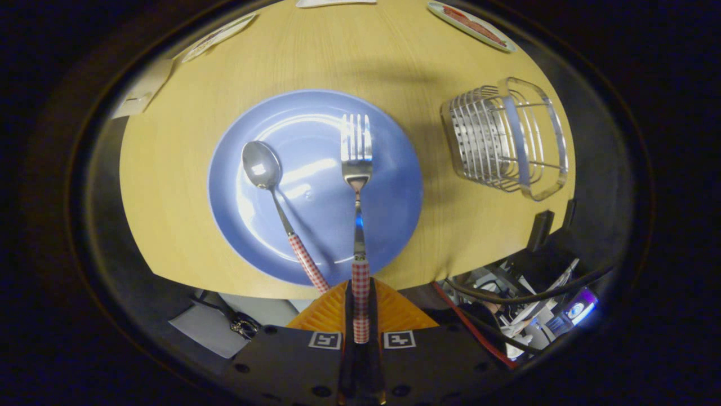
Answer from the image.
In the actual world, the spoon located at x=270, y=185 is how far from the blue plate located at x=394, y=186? Estimated: 120mm.
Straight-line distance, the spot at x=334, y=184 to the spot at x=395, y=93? 127mm or so.
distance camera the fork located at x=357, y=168 That's 158mm.
